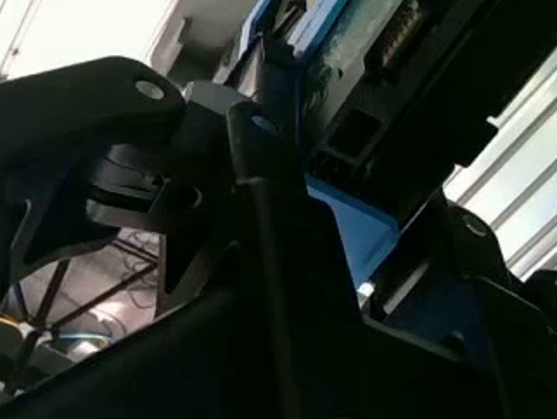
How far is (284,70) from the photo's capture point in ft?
0.488

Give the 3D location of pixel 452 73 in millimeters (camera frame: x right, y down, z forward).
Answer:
(30, -23, 116)

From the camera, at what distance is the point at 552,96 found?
1.656 ft

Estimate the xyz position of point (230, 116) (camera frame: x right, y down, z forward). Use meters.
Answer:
(-0.008, -0.016, 0.115)

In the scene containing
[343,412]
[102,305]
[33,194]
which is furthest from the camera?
[102,305]

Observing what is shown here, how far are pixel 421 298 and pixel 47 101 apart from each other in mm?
68

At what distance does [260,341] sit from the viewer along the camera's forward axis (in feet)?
0.252

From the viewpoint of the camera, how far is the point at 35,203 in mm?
94

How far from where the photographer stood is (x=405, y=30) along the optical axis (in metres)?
0.117

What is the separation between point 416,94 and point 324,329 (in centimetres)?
5.6

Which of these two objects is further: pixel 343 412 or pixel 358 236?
pixel 358 236

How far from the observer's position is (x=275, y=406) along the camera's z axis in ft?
0.225

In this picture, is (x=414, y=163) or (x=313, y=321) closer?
(x=313, y=321)

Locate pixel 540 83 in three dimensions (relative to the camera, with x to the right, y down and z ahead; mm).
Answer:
(194, -93, 499)

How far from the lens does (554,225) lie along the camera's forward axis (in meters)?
0.578

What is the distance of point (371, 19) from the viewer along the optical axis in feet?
0.422

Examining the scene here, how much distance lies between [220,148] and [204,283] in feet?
0.091

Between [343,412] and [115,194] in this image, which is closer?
[343,412]

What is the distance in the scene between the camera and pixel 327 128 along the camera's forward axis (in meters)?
0.124

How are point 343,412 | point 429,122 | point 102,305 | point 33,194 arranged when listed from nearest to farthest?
point 343,412 < point 33,194 < point 429,122 < point 102,305

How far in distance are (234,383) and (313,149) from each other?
0.196 feet

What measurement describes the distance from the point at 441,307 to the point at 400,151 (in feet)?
0.098
